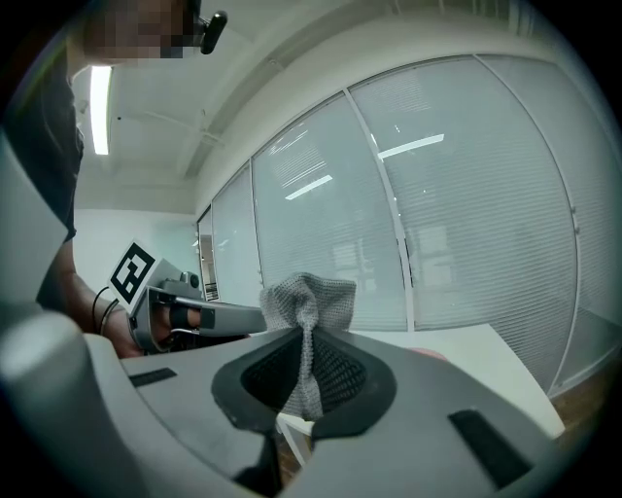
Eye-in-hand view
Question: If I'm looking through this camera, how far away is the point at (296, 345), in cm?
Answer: The point at (296, 345) sits about 9.5 cm away.

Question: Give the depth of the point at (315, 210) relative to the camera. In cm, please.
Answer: Approximately 90.0 cm.

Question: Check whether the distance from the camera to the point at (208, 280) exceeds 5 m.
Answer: No.

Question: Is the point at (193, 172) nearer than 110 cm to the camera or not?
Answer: No.

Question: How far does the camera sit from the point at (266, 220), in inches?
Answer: Roughly 45.1 in from the viewpoint.

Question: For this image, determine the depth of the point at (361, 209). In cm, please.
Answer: That's 74.9 cm.

